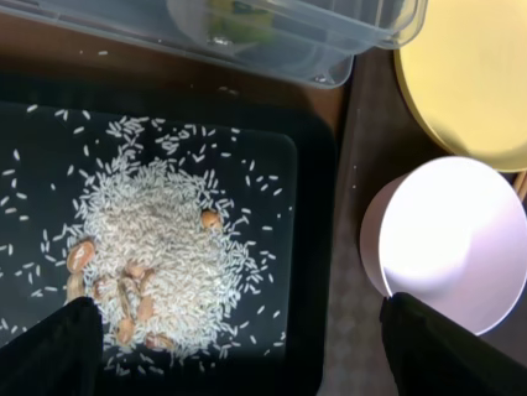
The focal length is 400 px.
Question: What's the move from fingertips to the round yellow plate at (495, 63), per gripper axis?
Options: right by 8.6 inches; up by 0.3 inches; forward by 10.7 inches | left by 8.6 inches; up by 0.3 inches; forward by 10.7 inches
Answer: right by 8.6 inches; up by 0.3 inches; forward by 10.7 inches

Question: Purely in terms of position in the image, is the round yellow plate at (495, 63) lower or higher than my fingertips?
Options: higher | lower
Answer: higher

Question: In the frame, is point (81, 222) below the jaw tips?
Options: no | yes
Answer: no

